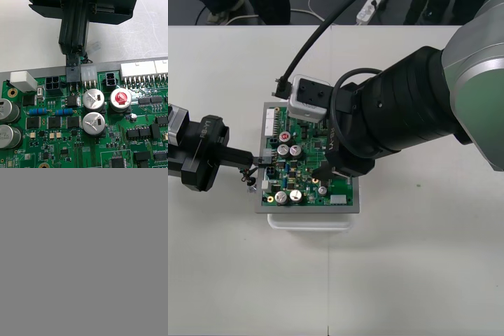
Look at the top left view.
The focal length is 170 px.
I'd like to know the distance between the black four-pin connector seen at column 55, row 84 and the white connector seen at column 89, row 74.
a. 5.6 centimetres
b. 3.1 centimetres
b
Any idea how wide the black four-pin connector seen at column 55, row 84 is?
1.3 centimetres
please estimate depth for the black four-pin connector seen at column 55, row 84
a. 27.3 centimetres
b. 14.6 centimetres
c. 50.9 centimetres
b
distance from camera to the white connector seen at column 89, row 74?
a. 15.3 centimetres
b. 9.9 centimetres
a
